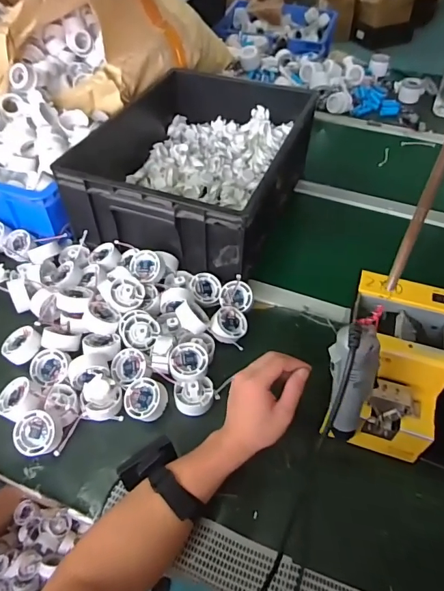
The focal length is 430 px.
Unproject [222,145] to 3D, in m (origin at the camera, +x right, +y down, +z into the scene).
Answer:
(0.001, -0.335, 0.965)

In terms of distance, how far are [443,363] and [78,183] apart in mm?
588

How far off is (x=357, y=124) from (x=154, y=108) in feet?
1.79

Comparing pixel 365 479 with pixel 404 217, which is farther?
pixel 404 217

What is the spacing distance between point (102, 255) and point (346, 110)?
816 millimetres

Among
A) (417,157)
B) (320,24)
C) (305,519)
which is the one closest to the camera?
(305,519)

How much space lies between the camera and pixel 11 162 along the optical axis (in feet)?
2.68

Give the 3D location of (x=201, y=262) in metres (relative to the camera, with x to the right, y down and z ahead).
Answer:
(-0.035, -0.056, 0.735)

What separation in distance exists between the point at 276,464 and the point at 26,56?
3.321ft

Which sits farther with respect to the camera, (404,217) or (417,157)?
(417,157)

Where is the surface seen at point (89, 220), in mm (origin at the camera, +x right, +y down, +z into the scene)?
(-234, -132, 762)

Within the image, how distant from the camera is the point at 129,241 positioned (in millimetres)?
753

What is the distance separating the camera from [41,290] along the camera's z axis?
0.69m

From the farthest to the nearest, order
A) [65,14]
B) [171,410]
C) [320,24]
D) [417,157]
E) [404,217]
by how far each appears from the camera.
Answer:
[320,24]
[417,157]
[65,14]
[404,217]
[171,410]

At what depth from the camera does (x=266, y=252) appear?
2.857 ft

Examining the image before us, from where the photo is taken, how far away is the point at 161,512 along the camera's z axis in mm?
468

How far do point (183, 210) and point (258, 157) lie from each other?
0.33 m

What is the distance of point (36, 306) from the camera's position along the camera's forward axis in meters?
0.69

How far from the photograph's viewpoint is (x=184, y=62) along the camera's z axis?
3.412 feet

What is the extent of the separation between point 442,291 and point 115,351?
0.45 meters

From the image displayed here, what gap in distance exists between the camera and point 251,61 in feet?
4.28

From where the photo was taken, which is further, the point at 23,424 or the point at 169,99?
the point at 169,99

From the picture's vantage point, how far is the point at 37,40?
3.211 feet
